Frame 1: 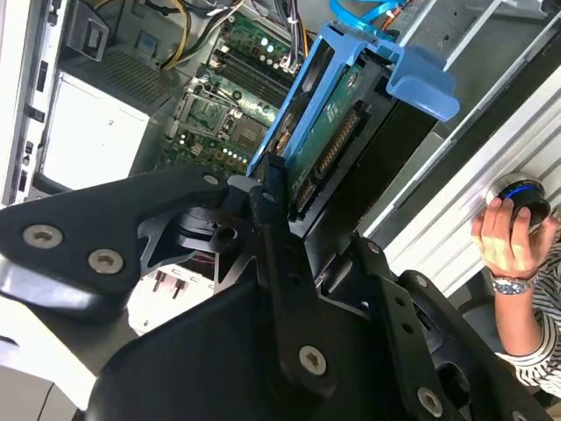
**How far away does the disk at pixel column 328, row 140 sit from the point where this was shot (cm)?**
11.7 cm

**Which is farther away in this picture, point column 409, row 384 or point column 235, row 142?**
point column 235, row 142

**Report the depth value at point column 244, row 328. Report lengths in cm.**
7.2 cm

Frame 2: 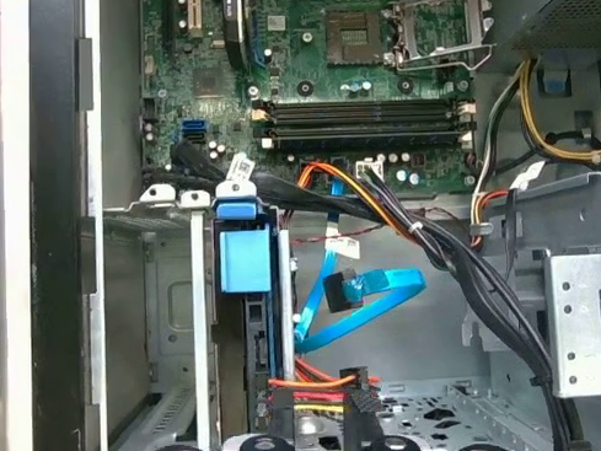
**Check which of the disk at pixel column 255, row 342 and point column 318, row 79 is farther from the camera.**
point column 318, row 79

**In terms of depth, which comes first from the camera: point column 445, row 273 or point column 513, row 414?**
point column 513, row 414

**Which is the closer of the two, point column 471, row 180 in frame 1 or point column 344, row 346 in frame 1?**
point column 344, row 346 in frame 1

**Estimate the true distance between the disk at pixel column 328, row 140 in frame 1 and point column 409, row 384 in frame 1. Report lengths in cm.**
7.6 cm

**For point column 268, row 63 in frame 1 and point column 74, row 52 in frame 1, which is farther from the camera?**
point column 268, row 63 in frame 1

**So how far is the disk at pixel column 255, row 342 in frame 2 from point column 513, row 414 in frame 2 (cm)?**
19.3 cm

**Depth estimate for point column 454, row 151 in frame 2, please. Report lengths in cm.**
36.4 cm

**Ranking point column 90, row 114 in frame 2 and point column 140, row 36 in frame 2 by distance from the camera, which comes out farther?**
point column 140, row 36 in frame 2

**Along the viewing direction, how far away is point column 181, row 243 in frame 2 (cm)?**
36.2 cm

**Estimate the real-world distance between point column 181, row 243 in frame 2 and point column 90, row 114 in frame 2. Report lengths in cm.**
17.2 cm

